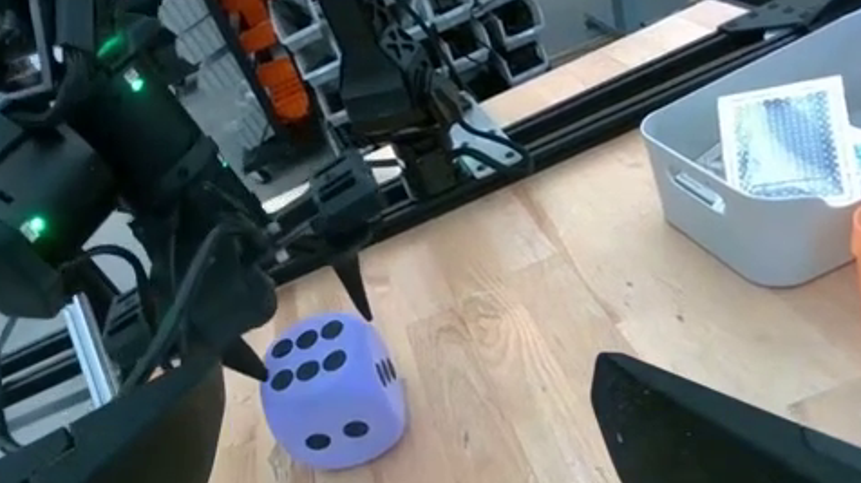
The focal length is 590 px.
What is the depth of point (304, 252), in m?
0.59
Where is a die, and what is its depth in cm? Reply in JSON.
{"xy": [335, 391], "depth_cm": 36.0}
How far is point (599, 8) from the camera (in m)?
2.58
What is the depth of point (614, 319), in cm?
41.0
